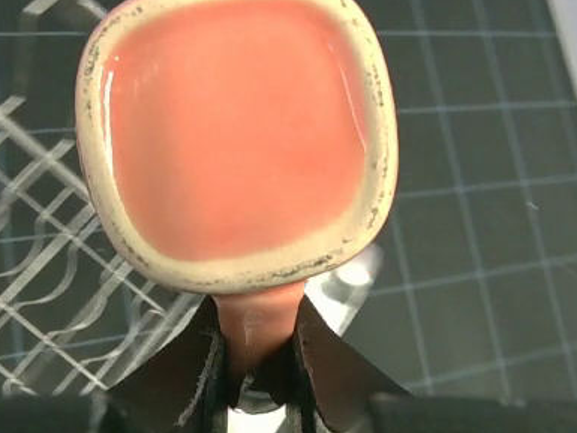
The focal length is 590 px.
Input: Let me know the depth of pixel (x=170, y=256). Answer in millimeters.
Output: 87
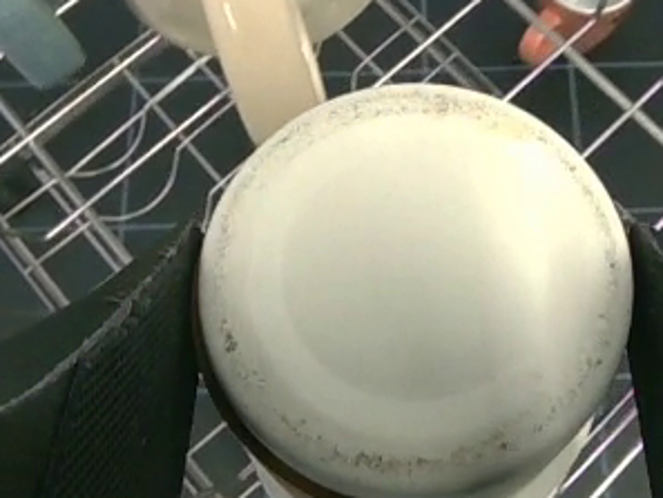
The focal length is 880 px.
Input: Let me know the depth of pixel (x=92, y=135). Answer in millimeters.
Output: 592
